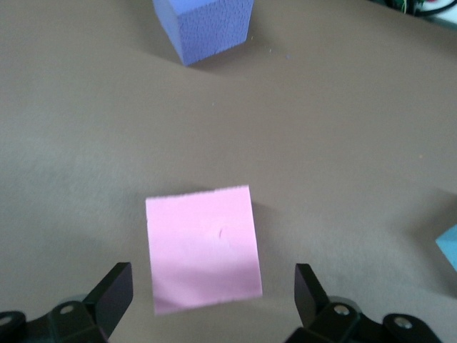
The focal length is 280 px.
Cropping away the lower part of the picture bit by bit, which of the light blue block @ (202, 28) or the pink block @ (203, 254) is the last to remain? the light blue block
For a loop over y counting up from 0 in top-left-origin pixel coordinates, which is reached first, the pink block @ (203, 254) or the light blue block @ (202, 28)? the light blue block
